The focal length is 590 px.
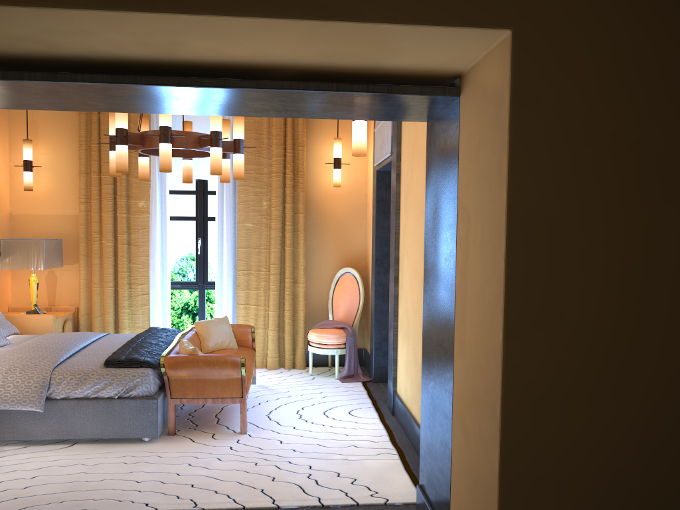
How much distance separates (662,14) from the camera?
196 cm

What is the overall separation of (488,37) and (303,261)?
4650mm

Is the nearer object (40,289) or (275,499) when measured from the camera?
(275,499)

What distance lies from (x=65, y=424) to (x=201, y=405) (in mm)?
1245

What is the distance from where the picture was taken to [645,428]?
80.5 inches

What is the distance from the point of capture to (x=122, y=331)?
20.8ft

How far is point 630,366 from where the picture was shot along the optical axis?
2.03m

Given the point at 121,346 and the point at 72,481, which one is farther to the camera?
the point at 121,346

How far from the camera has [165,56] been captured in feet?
7.40

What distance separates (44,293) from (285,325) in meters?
2.65

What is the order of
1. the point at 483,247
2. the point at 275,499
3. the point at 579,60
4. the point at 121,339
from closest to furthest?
the point at 579,60 → the point at 483,247 → the point at 275,499 → the point at 121,339

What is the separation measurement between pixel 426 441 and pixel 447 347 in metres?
0.65

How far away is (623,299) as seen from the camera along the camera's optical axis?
2.01m

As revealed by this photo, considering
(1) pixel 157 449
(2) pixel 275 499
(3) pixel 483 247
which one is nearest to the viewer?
(3) pixel 483 247

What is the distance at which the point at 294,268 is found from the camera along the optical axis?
6.56 m

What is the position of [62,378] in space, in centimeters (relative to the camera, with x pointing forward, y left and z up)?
(415, 196, -78)

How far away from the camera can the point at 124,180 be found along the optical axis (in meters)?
6.27

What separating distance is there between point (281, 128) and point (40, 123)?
2.59m

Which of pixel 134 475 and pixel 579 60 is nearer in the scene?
pixel 579 60

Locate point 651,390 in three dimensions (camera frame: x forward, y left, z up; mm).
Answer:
(2039, -1080, -427)

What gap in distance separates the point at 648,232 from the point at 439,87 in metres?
1.00

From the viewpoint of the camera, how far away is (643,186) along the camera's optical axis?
1993 mm

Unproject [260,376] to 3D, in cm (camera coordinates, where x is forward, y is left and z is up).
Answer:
(619, 83, -115)
